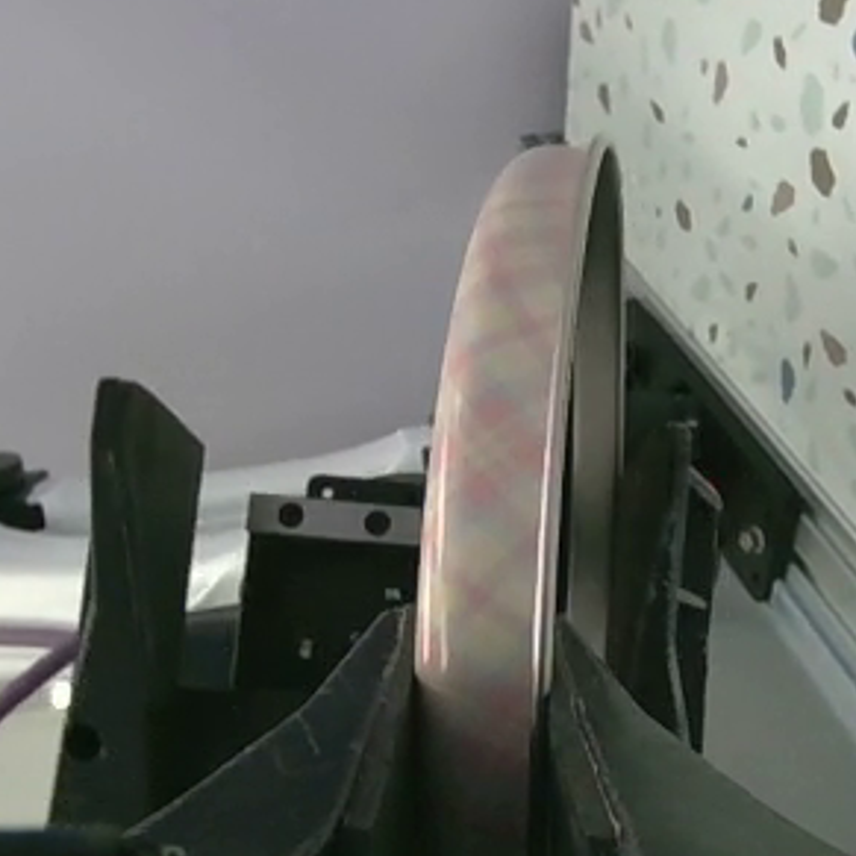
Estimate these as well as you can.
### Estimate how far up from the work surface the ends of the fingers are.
9 inches.

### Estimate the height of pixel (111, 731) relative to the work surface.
11 inches.

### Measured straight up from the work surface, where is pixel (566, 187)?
9 inches.

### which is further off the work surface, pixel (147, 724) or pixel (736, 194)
Pixel (147, 724).

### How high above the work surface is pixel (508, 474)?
9 inches.

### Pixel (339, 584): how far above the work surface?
9 inches.

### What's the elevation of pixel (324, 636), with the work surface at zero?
10 inches.

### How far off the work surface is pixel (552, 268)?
9 inches.

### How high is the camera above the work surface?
11 inches.

